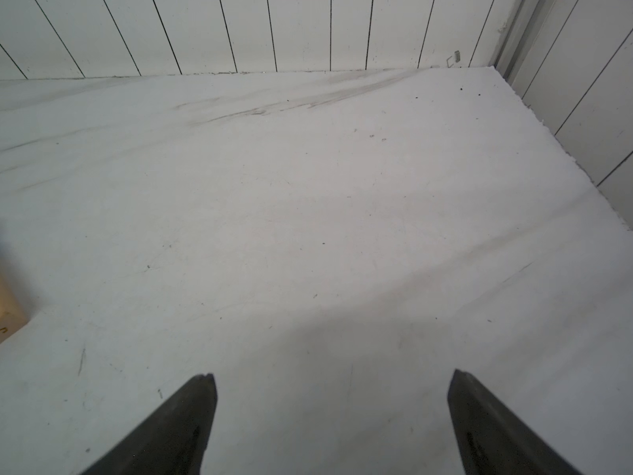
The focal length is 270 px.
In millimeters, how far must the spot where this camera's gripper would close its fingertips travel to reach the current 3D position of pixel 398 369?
66

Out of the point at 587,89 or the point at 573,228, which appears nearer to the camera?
the point at 573,228

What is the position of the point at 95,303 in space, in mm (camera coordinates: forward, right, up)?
(178, -139, -39)

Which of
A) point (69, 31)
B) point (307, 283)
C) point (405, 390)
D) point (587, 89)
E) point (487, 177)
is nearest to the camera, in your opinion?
point (405, 390)

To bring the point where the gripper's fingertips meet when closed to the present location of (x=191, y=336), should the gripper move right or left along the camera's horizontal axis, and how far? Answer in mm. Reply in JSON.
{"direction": "left", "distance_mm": 80}

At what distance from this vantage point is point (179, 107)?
1.023 ft

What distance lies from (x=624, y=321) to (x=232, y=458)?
23.8cm

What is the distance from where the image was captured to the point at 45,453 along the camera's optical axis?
0.135 meters

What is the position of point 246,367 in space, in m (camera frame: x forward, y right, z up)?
(0.151, -0.038, -0.067)

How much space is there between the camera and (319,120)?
0.942ft

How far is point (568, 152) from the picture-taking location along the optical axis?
0.287m

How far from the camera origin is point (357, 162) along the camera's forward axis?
245 millimetres

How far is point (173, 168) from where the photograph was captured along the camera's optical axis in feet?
0.821

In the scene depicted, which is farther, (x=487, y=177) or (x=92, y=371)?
(x=487, y=177)

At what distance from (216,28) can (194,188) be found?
0.232 meters

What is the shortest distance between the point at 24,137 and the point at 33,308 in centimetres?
21.1

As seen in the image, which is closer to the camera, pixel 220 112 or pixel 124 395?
pixel 124 395

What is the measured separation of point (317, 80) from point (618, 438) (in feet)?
1.263

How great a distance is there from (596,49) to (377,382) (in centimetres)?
38.4

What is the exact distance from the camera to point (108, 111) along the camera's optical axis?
0.312m

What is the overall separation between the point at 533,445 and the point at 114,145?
1.162ft

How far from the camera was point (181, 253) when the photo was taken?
0.197 metres

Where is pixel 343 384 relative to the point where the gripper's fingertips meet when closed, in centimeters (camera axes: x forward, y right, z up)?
(4.8, 0.8, -2.3)

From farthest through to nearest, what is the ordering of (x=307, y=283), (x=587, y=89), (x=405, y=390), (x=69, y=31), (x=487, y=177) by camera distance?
(x=69, y=31) → (x=587, y=89) → (x=487, y=177) → (x=307, y=283) → (x=405, y=390)

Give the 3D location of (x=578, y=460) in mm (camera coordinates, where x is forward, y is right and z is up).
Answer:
(118, 126, -99)

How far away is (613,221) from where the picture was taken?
19.7cm

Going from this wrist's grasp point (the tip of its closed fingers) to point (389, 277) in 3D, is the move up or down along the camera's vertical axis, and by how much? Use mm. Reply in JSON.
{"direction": "up", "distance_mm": 25}
